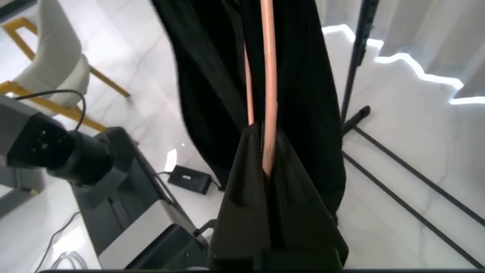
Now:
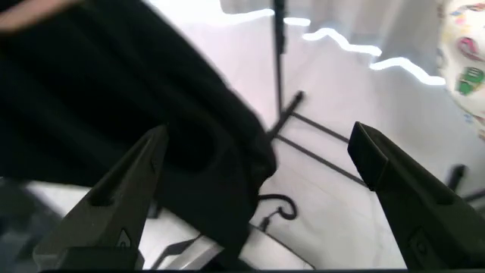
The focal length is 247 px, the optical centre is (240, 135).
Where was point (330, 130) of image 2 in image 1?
[390, 152]
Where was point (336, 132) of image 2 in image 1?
[397, 156]
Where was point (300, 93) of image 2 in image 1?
[367, 109]
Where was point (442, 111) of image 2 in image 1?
out of view
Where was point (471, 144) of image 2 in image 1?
out of view
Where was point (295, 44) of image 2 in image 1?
[371, 59]
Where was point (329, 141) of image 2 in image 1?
[386, 163]
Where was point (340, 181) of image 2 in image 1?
[390, 206]
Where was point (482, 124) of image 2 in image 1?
out of view
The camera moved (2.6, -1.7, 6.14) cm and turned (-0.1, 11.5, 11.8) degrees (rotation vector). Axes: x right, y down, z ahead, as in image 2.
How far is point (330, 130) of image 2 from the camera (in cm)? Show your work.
Same point in image 1: (390, 152)
Lens distortion: small
With the camera's turn undone = (390, 152) rotated by (0.1, -11.5, -11.8) degrees = (329, 127)
Parallax in y = 127 − 130 = -3 px, too small to triangulate
Depth ≈ 114.2 cm
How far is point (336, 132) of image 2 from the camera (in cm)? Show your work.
Same point in image 1: (397, 156)
Lens distortion: small
With the camera's turn undone = (397, 156) rotated by (0.1, -11.5, -11.8) degrees = (336, 129)
Parallax in y = 129 − 132 = -3 px, too small to triangulate
Depth ≈ 113.5 cm
